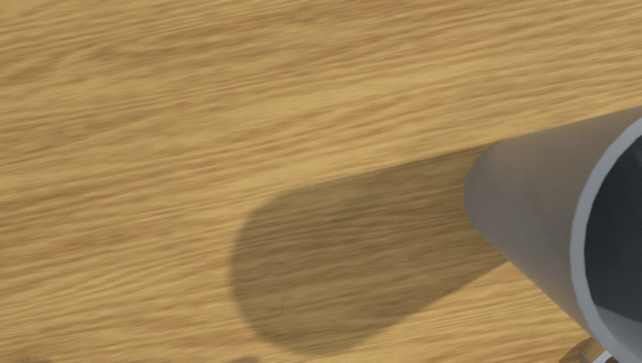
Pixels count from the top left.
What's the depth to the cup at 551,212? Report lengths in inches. It's about 4.3 in away.
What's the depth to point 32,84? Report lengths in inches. It's about 7.3 in away.
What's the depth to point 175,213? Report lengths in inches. It's about 7.6 in away.
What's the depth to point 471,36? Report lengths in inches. It's about 7.5 in away.
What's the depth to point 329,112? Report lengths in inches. It's about 7.5 in away.
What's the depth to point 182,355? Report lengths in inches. It's about 7.8 in away.
